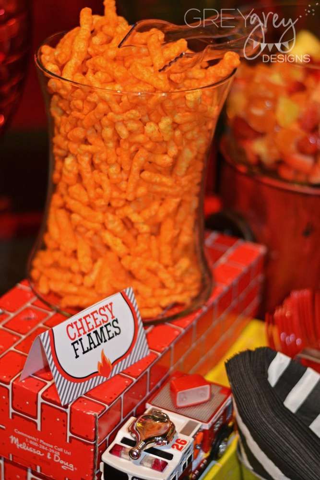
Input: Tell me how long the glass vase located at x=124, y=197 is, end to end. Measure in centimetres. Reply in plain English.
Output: Tip to tip, the glass vase located at x=124, y=197 measures about 19.3cm.
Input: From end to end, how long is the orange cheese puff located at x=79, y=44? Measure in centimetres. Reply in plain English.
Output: The estimate for the length of the orange cheese puff located at x=79, y=44 is 6.0cm.
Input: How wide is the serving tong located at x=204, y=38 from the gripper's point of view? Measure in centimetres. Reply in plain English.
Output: From the image, the width of the serving tong located at x=204, y=38 is estimated at 3.5cm.
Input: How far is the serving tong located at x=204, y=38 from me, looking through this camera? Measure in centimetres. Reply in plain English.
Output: The image puts the serving tong located at x=204, y=38 at a depth of 89.6cm.
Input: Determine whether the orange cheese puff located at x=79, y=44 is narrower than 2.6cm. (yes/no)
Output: Yes
